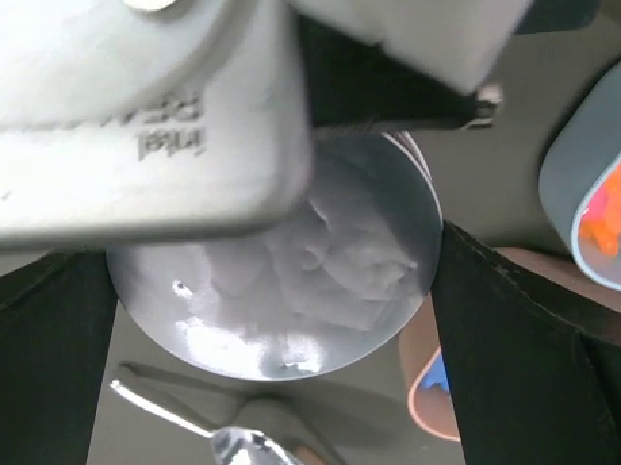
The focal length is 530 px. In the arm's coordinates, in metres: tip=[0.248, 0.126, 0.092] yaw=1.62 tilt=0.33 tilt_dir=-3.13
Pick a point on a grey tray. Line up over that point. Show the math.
Grey tray: at (570, 175)
Going straight down, the gripper lands at: (277, 231)
Offset right in the picture ~ 0.115 m
Offset up in the picture ~ -0.017 m (measured parallel to the ground, though from here the point appears above the landing spot)
Picture right, in the arm's axes = (cos(yaw), sin(yaw)) = (cos(1.62), sin(1.62)) = (-0.049, 0.999)
Picture up, in the arm's axes = (-sin(yaw), cos(yaw)) = (-0.999, -0.049)
Move = offset right * picture right + offset up * picture up = 0.115 * (-0.049, 0.999) + (-0.017) * (-0.999, -0.049) = (0.011, 0.116) m
Goal = tip + move = (0.248, 0.126) + (0.011, 0.116) = (0.259, 0.242) m
Length of the move = sqrt(0.011**2 + 0.116**2) = 0.117 m
Lined up to begin with (within 0.02 m)? 0.117 >= 0.02, so no
